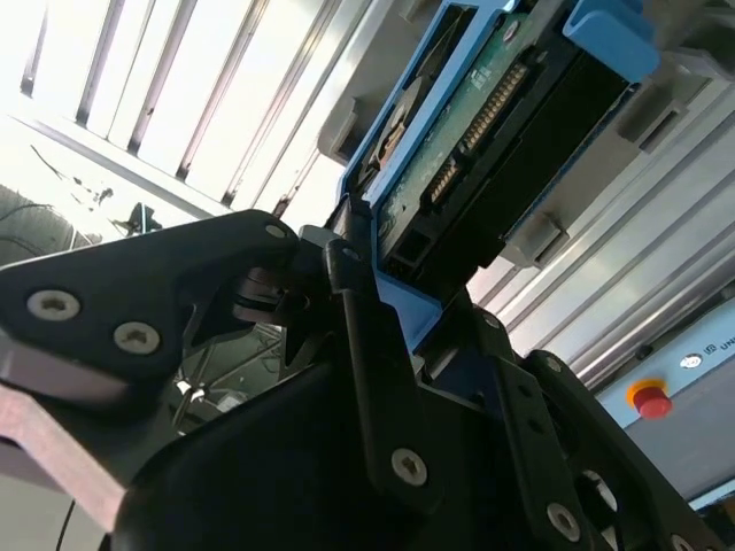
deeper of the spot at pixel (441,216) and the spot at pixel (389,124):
The spot at pixel (389,124)
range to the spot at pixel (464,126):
12 centimetres
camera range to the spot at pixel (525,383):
10 centimetres
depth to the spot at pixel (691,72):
30 centimetres
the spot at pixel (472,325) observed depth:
12 centimetres
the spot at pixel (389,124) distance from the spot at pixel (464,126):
10 centimetres
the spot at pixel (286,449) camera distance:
7 centimetres
